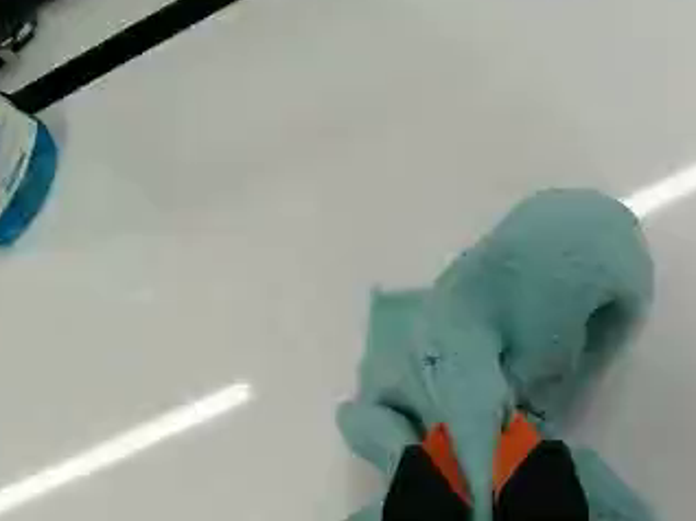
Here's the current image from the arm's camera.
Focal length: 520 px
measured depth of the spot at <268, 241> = 38.8 centimeters.
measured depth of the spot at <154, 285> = 41.1 centimeters.
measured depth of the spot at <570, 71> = 34.6 centimeters.
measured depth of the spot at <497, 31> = 38.0 centimeters.
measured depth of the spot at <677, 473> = 22.8 centimeters.
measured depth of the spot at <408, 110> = 38.5 centimeters.
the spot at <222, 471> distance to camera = 33.5 centimeters.
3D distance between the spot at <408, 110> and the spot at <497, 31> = 8.5 centimeters.
